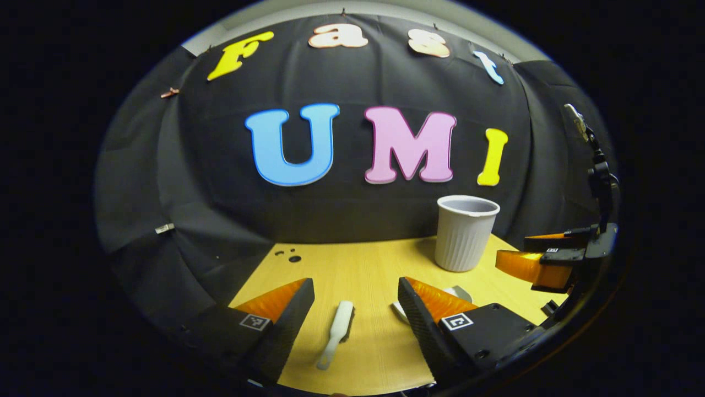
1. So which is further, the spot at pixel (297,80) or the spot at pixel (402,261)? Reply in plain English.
It would be the spot at pixel (402,261).
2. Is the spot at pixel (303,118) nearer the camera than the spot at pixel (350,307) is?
nope
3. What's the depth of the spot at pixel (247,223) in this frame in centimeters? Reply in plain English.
Roughly 68.8 cm.
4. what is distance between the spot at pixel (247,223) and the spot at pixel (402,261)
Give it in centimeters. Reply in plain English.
Roughly 68.7 cm.
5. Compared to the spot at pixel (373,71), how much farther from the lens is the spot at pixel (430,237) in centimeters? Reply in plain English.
Estimated 34.6 cm.
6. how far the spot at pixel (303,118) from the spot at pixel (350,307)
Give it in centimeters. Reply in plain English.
About 67.0 cm.
